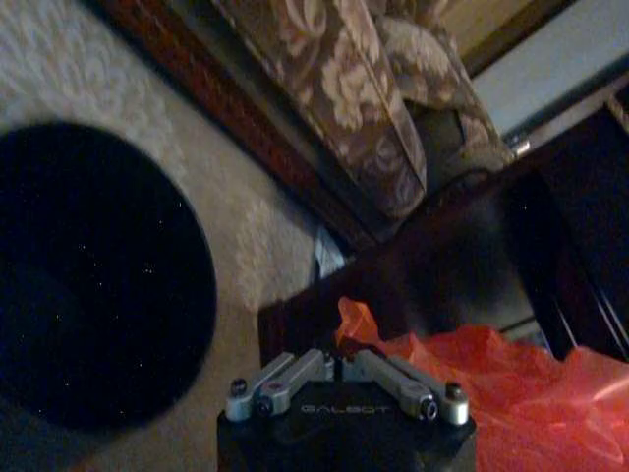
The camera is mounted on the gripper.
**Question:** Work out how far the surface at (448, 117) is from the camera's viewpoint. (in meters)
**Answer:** 1.210 meters

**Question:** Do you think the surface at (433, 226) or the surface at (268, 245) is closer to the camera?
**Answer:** The surface at (433, 226)

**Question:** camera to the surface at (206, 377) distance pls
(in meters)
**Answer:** 0.628 meters

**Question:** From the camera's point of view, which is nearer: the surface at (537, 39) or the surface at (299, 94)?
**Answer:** The surface at (299, 94)

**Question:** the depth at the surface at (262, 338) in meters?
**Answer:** 0.794 meters

